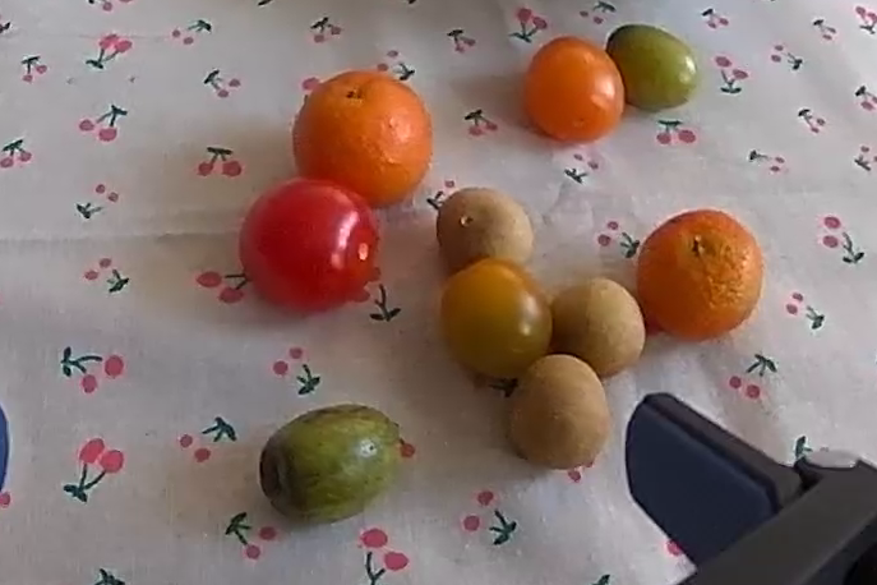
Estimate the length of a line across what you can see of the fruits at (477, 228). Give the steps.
Real span ≈ 2.6 cm
Opposite edges: (437, 233), (530, 222)
Span in the image = √((530 - 437)² + (233 - 222)²) = 94 px
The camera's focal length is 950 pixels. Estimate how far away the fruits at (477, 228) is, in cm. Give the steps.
Distance from the camera = focal length · real span / span in the image = 950 · 2.6 / 94 = 26.3 cm
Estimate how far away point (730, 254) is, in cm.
24.3
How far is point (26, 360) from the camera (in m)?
0.254
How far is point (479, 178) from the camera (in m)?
0.295
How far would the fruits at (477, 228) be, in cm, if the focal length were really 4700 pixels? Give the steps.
Distance from the camera = focal length · real span / span in the image = 4700 · 2.6 / 94 = 130.0 cm
